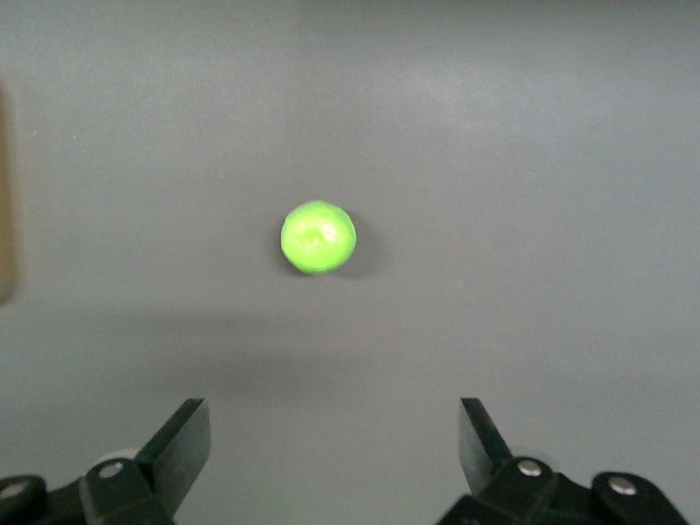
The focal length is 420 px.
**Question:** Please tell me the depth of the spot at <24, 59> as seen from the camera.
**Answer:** approx. 443 millimetres

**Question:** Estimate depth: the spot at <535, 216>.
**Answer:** approx. 465 millimetres

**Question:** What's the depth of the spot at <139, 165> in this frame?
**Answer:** approx. 458 millimetres

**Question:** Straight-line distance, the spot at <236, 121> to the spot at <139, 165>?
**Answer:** approx. 117 millimetres

